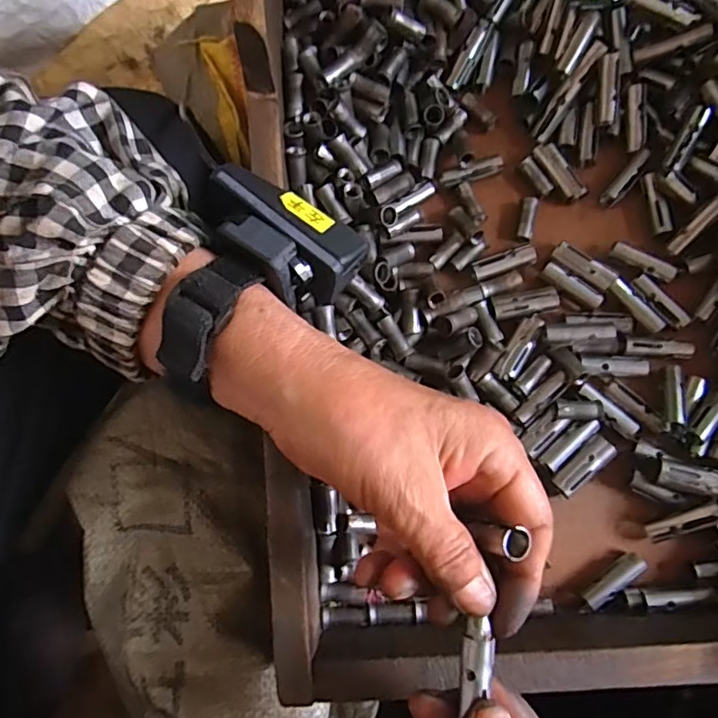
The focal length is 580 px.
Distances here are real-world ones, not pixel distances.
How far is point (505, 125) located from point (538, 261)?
8.8 centimetres

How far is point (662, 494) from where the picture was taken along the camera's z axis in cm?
30.7

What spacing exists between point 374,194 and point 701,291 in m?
0.20

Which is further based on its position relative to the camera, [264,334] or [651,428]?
[651,428]

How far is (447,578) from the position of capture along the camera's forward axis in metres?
0.21

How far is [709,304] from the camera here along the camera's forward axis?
325 millimetres

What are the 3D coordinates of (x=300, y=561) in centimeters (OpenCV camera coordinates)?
(-2.7, 9.4, 26.9)

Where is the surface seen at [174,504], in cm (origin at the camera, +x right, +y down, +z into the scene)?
(-10.2, 8.0, 32.1)

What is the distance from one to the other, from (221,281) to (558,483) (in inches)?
8.11

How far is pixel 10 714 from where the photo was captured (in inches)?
19.90

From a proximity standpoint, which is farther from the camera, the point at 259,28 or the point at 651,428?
the point at 651,428

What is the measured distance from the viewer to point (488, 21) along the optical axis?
34.6cm

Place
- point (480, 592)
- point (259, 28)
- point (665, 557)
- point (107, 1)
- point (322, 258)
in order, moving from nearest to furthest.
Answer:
point (480, 592) → point (322, 258) → point (259, 28) → point (665, 557) → point (107, 1)

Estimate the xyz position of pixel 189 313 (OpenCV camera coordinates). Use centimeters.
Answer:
(-6.4, -1.7, 21.9)

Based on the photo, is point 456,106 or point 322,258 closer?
point 322,258

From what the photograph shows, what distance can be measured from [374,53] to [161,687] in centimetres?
36.1

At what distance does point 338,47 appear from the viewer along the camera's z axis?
0.33 metres

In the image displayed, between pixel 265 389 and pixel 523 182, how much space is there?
0.22 metres

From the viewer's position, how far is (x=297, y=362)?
21.6 cm

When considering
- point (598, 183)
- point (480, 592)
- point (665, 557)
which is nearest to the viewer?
point (480, 592)

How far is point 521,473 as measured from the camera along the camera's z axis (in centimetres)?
21.8

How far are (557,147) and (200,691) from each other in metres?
0.36

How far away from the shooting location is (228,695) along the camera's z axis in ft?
0.97
